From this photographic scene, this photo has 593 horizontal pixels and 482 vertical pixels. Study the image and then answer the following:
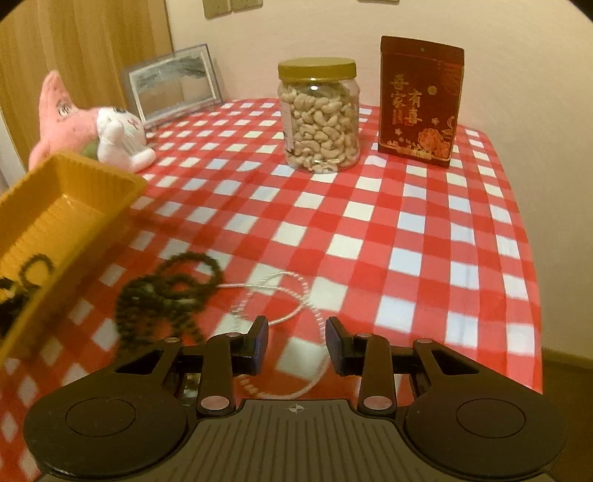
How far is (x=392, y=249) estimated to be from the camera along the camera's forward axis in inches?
9.32

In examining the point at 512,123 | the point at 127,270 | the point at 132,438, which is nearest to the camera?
the point at 132,438

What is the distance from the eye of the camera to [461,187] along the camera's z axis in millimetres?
294

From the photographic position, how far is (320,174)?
33.2 cm

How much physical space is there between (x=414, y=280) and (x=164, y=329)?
20.5 cm

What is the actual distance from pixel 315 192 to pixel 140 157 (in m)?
0.30

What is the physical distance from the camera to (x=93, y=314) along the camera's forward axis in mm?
210

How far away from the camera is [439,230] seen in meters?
0.25

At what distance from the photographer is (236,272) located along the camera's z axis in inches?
9.23

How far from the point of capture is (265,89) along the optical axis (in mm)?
581

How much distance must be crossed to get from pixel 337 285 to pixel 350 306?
0.02 metres

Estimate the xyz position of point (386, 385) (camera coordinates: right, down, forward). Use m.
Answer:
(0.023, 0.033, 0.063)

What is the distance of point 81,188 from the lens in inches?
11.53

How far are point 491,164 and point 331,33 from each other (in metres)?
0.40

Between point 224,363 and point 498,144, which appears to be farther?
point 498,144

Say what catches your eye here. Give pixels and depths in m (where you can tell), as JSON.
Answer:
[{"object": "red box", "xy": [419, 100], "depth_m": 0.279}, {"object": "white plush", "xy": [119, 137], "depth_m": 0.335}, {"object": "white pearl necklace", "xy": [282, 300]}]

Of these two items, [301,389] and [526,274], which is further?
[526,274]

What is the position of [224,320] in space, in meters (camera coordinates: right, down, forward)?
(-0.054, 0.049, 0.202)
